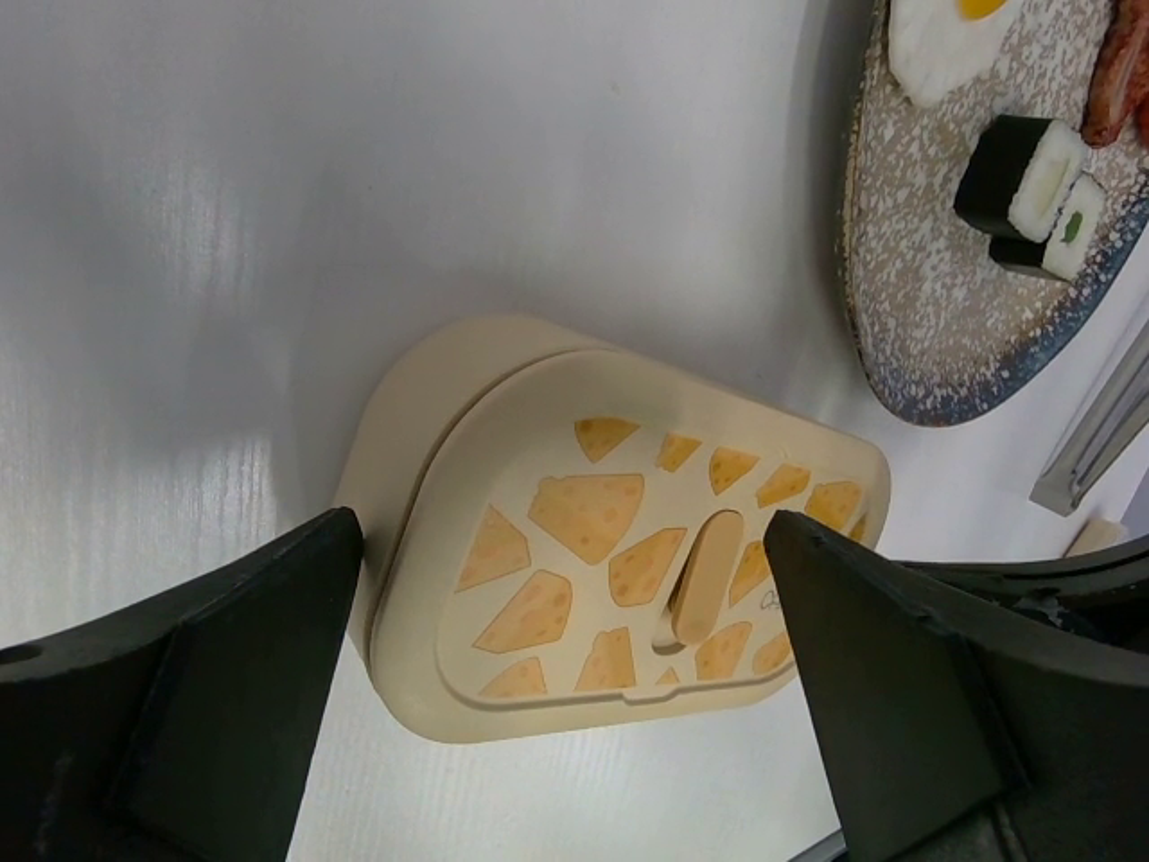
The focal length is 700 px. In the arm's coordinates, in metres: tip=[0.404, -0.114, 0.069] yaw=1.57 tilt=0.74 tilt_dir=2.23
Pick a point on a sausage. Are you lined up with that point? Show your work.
Sausage: pixel (1119, 88)
Spot straight below the gripper: (546, 511)
Offset right in the picture ≈ 0.312 m
Offset up in the picture ≈ 0.092 m
Picture right, in the arm's axes = (cos(yaw), sin(yaw)) = (cos(1.57), sin(1.57)) = (0.001, 1.000)
Picture up, in the arm's axes = (-sin(yaw), cos(yaw)) = (-1.000, 0.001)
Move = offset right × picture right + offset up × picture up = 0.312 × (0.001, 1.000) + 0.092 × (-1.000, 0.001) = (-0.092, 0.312) m
Target = tip + move = (0.404, -0.114) + (-0.092, 0.312) = (0.312, 0.198) m
Distance to move = √((-0.092)² + 0.312²) = 0.325 m
Lined up (within 0.02 m)? 0.325 ≥ 0.02, so no
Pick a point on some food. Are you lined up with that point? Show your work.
Food: pixel (1054, 259)
Spot straight below the gripper: (546, 511)
Offset right in the picture ≈ 0.267 m
Offset up in the picture ≈ 0.026 m
Picture right, in the arm's axes = (cos(yaw), sin(yaw)) = (cos(1.57), sin(1.57)) = (0.001, 1.000)
Picture up, in the arm's axes = (-sin(yaw), cos(yaw)) = (-1.000, 0.001)
Move = offset right × picture right + offset up × picture up = 0.267 × (0.001, 1.000) + 0.026 × (-1.000, 0.001) = (-0.026, 0.267) m
Target = tip + move = (0.404, -0.114) + (-0.026, 0.267) = (0.378, 0.153) m
Distance to move = √((-0.026)² + 0.267²) = 0.268 m
Lined up (within 0.02 m)? 0.268 ≥ 0.02, so no
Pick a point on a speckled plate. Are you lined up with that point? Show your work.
Speckled plate: pixel (956, 331)
Spot straight below the gripper: (546, 511)
Offset right in the picture ≈ 0.248 m
Offset up in the picture ≈ -0.008 m (measured parallel to the ground, though from here the point appears above the landing spot)
Picture right, in the arm's axes = (cos(yaw), sin(yaw)) = (cos(1.57), sin(1.57)) = (0.001, 1.000)
Picture up, in the arm's axes = (-sin(yaw), cos(yaw)) = (-1.000, 0.001)
Move = offset right × picture right + offset up × picture up = 0.248 × (0.001, 1.000) + (-0.008) × (-1.000, 0.001) = (0.008, 0.248) m
Target = tip + move = (0.404, -0.114) + (0.008, 0.248) = (0.412, 0.134) m
Distance to move = √(0.008² + 0.248²) = 0.248 m
Lined up (within 0.02 m)? 0.248 ≥ 0.02, so no
